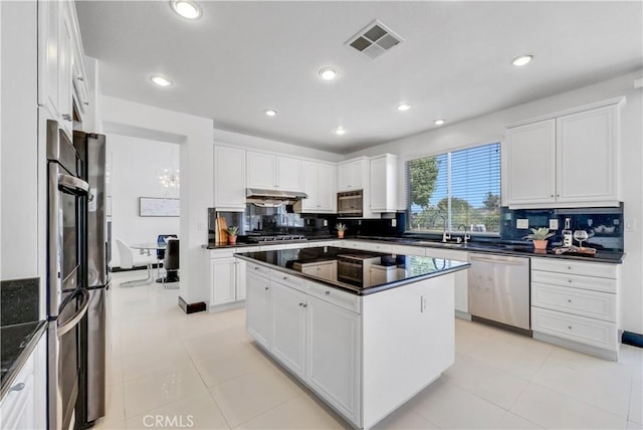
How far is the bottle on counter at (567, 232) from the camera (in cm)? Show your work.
Opposite edges: (567, 217), (567, 247)
Actual span ~ 33.1 cm
Apparent span = 247 - 217 = 30 px
Focal length ~ 280 px
Distance = focal length * actual span / apparent span = 280 * 33.1 / 30 = 308.9 cm
